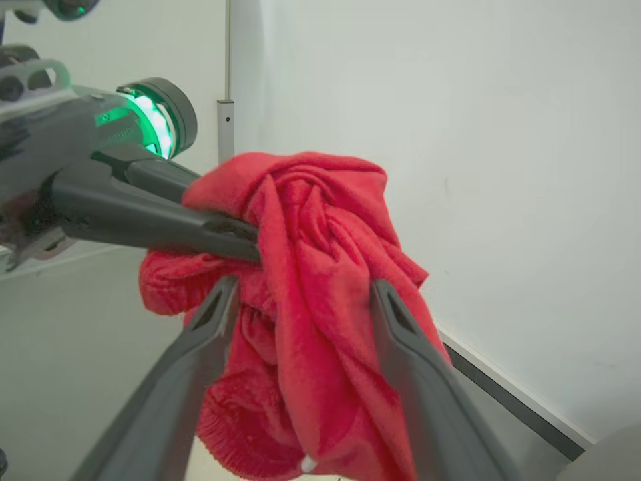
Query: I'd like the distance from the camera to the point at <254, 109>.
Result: About 40.9 inches from the camera.
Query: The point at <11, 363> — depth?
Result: Depth: 22.3 inches.
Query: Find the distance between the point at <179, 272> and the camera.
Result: 4.1 inches or so.
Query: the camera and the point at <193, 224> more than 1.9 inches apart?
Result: yes
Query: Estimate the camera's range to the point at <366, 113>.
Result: I'd estimate 28.8 inches.
